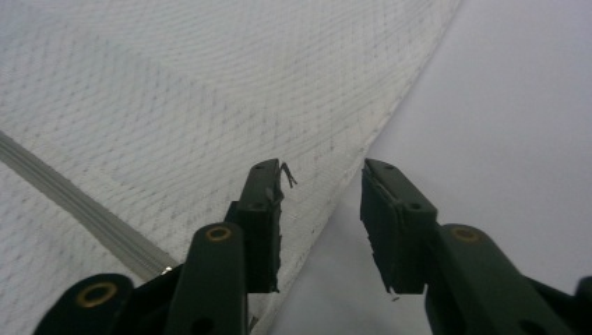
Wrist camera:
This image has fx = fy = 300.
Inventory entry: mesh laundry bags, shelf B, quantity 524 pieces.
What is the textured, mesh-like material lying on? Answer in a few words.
A plain, pale surface
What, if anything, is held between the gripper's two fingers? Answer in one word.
Nothing
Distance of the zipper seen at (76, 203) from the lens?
4.5 inches
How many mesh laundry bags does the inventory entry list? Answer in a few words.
524 pieces
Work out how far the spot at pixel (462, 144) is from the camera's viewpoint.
5.6 inches
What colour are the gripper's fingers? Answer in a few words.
Black or very dark
